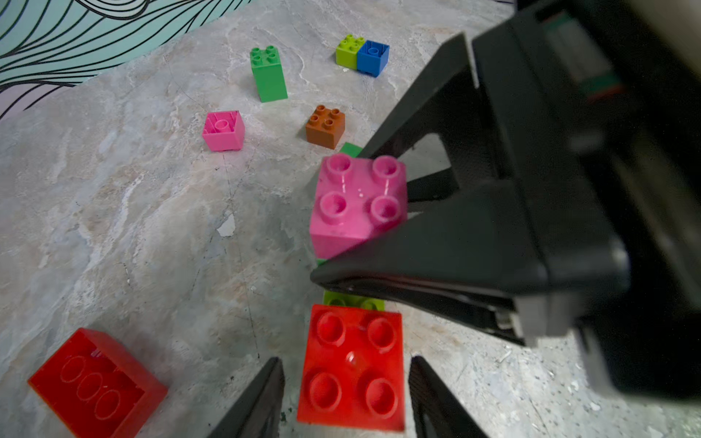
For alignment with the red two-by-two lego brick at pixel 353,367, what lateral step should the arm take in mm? right by 2 millimeters
